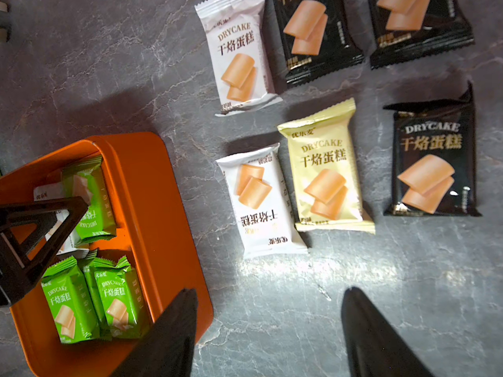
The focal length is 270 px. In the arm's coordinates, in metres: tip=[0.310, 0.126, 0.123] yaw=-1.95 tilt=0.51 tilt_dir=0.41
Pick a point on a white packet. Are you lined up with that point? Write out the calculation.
White packet: pixel (269, 235)
Spot straight below the gripper: (320, 217)
Error right in the image ≈ -0.040 m
Error up in the image ≈ -0.019 m
Image right, in the arm's axes = (cos(yaw), sin(yaw)) = (cos(-1.95), sin(-1.95)) = (-0.370, -0.929)
Image up, in the arm's axes = (-sin(yaw), cos(yaw)) = (0.929, -0.370)
Move = error right × image right + error up × image up = -0.040 × (-0.370, -0.929) + (-0.019) × (0.929, -0.370) = (-0.003, 0.044) m
New position = tip + move = (0.310, 0.126) + (-0.003, 0.044) = (0.307, 0.170) m
Length of the move = √((-0.003)² + 0.044²) = 0.044 m
Lined up (within 0.02 m)? 0.044 ≥ 0.02, so no
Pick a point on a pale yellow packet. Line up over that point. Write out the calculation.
Pale yellow packet: pixel (319, 140)
Spot straight below the gripper: (320, 217)
Error right in the image ≈ -0.003 m
Error up in the image ≈ 0.051 m
Image right, in the arm's axes = (cos(yaw), sin(yaw)) = (cos(-1.95), sin(-1.95)) = (-0.370, -0.929)
Image up, in the arm's axes = (-sin(yaw), cos(yaw)) = (0.929, -0.370)
Move = error right × image right + error up × image up = -0.003 × (-0.370, -0.929) + 0.051 × (0.929, -0.370) = (0.048, -0.016) m
New position = tip + move = (0.310, 0.126) + (0.048, -0.016) = (0.358, 0.110) m
Length of the move = √(0.048² + (-0.016)²) = 0.051 m
Lined up before the move (within 0.02 m)? 0.051 ≥ 0.02, so no
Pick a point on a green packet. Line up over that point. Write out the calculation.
Green packet: pixel (64, 286)
Spot straight below the gripper: (320, 217)
Error right in the image ≈ -0.255 m
Error up in the image ≈ -0.094 m
Image right, in the arm's axes = (cos(yaw), sin(yaw)) = (cos(-1.95), sin(-1.95)) = (-0.370, -0.929)
Image up, in the arm's axes = (-sin(yaw), cos(yaw)) = (0.929, -0.370)
Move = error right × image right + error up × image up = -0.255 × (-0.370, -0.929) + (-0.094) × (0.929, -0.370) = (0.007, 0.272) m
New position = tip + move = (0.310, 0.126) + (0.007, 0.272) = (0.317, 0.398) m
Length of the move = √(0.007² + 0.272²) = 0.272 m
Lined up before the move (within 0.02 m)? 0.272 ≥ 0.02, so no
